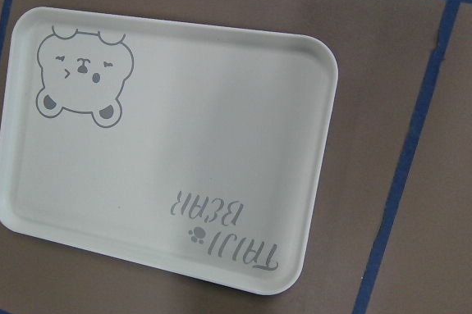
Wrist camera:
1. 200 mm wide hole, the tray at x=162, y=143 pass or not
No.
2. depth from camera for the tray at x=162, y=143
Looks like 352 mm.
